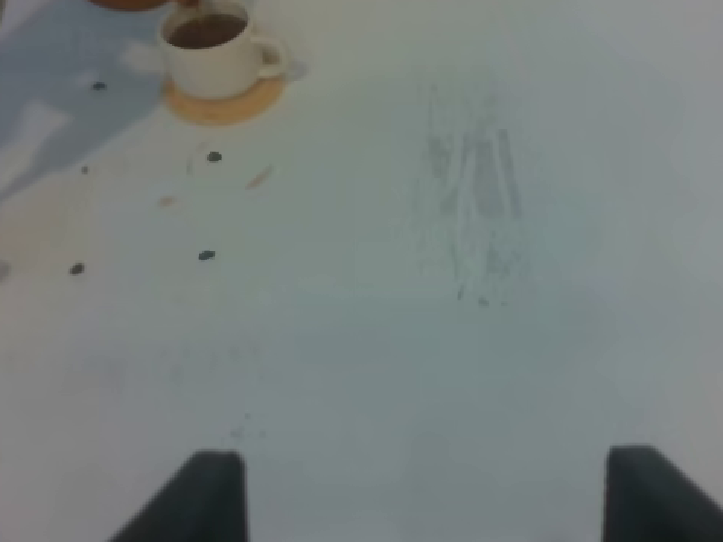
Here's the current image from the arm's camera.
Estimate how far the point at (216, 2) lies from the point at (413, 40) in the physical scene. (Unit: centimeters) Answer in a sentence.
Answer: Taking depth into account, the point at (413, 40) and the point at (216, 2) are 12.2 cm apart.
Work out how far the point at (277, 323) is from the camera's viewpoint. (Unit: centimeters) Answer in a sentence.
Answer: The camera is separated from the point at (277, 323) by 44.5 cm.
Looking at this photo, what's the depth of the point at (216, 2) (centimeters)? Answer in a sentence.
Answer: From the viewpoint of this photo, the point at (216, 2) is 54.0 cm away.
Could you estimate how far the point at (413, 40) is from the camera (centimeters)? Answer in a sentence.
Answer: Looking through the camera, the point at (413, 40) is about 57.5 cm away.
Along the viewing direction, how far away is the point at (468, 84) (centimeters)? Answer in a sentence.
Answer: The point at (468, 84) has a depth from the camera of 54.3 cm.
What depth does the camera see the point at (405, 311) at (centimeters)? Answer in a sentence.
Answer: The distance between the camera and the point at (405, 311) comes out to 44.2 cm.
